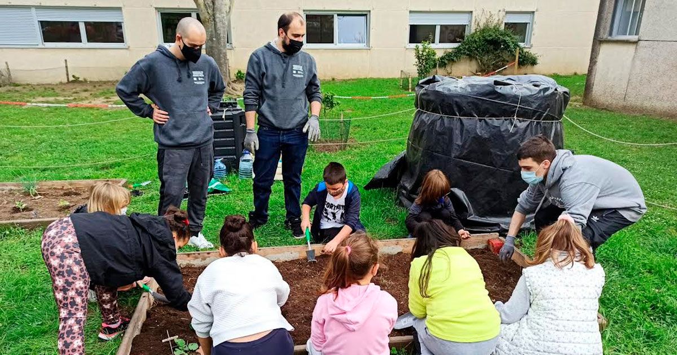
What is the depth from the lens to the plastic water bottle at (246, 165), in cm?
534.4
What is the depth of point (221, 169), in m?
5.281
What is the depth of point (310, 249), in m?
3.258
